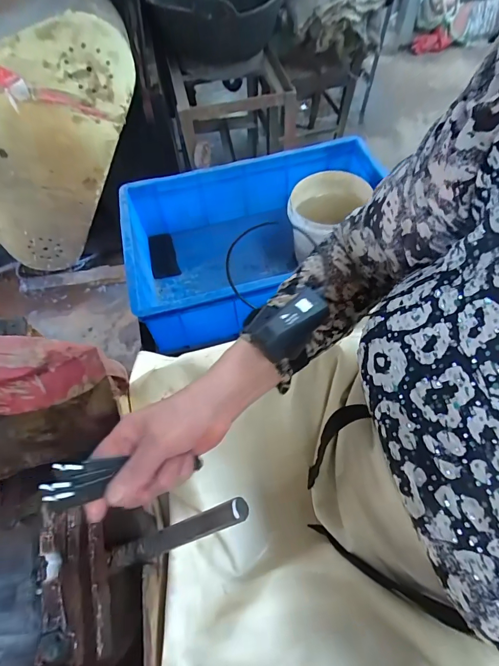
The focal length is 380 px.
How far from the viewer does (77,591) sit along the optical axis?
0.375 meters

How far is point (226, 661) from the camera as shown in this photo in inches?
12.72

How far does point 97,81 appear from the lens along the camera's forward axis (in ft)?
3.159

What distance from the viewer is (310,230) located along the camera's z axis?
27.23 inches

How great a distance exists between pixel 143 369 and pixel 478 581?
0.473 m

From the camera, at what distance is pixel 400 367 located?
0.239 metres

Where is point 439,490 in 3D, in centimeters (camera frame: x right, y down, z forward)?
(10.7, 8.8, 21.1)

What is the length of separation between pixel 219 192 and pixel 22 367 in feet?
1.856

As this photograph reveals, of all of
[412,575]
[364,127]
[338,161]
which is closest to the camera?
[412,575]

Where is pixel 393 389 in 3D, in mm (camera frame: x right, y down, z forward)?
(92, 36, 241)

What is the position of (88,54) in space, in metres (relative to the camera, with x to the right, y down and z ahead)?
(-0.385, -0.664, 0.900)

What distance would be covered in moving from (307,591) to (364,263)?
0.318m

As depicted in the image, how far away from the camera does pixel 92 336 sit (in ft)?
5.059

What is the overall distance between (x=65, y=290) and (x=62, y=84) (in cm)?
84.5

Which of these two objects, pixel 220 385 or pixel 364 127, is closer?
pixel 220 385

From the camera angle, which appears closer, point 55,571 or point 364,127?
point 55,571

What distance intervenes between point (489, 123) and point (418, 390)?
0.492ft

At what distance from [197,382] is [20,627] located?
0.379 metres

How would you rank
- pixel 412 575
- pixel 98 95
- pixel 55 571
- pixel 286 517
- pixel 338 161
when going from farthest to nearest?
pixel 98 95
pixel 338 161
pixel 286 517
pixel 55 571
pixel 412 575

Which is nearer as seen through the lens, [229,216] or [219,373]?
[219,373]

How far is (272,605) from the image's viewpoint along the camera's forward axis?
36.1cm

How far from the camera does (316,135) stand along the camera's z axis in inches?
75.65

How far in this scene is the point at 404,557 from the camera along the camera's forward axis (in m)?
0.319
